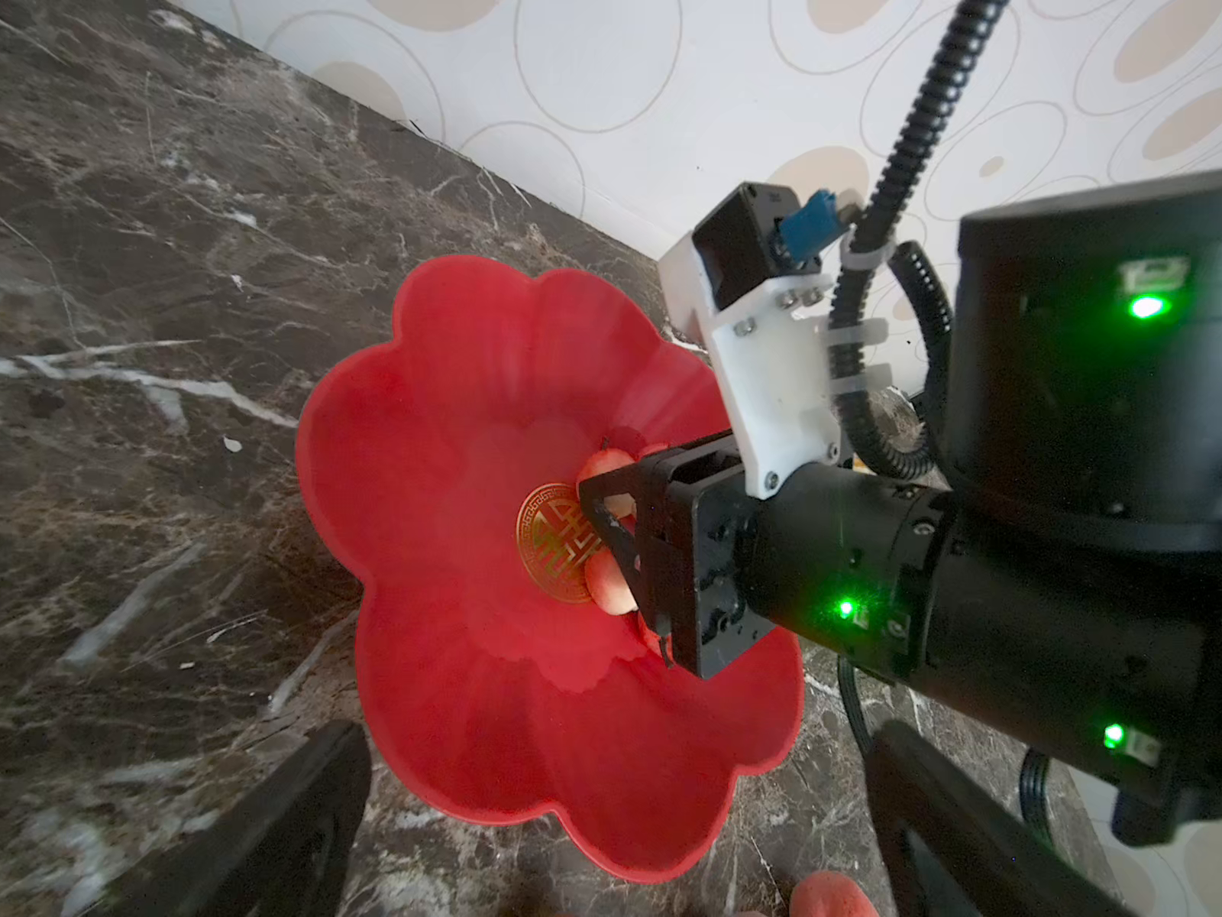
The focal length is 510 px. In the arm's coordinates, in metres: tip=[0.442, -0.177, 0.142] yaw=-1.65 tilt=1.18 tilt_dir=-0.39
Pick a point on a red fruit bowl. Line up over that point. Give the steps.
Red fruit bowl: pixel (528, 714)
Spot straight below the gripper: (450, 780)
Error right in the picture ≈ 0.040 m
Error up in the picture ≈ 0.024 m
Picture right, in the arm's axes = (cos(yaw), sin(yaw)) = (cos(-1.65), sin(-1.65)) = (-0.079, -0.997)
Picture up, in the arm's axes = (-sin(yaw), cos(yaw)) = (0.997, -0.079)
Move = error right · picture right + error up · picture up = 0.040 · (-0.079, -0.997) + 0.024 · (0.997, -0.079) = (0.021, -0.042) m
Goal = tip + move = (0.442, -0.177) + (0.021, -0.042) = (0.463, -0.219) m
Distance to move = √(0.021² + (-0.042)²) = 0.047 m
Already lined up (within 0.02 m)? 0.047 ≥ 0.02, so no
